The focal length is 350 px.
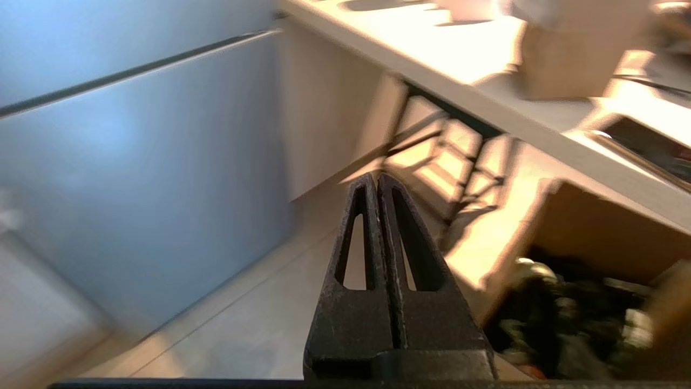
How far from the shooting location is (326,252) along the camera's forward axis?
124.7cm

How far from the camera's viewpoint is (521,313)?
971 mm

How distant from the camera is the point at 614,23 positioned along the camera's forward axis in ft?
1.43

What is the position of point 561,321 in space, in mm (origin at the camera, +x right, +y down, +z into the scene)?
(622, 364, 987)

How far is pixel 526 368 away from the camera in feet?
3.21

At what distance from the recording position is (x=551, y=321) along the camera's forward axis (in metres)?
0.99

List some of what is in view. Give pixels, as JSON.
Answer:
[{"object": "cardboard box", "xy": [594, 259]}, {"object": "tiled floor", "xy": [258, 324]}]

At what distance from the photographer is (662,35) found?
63.9cm

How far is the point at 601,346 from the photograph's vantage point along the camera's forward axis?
3.139 feet

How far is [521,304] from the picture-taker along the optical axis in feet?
3.17
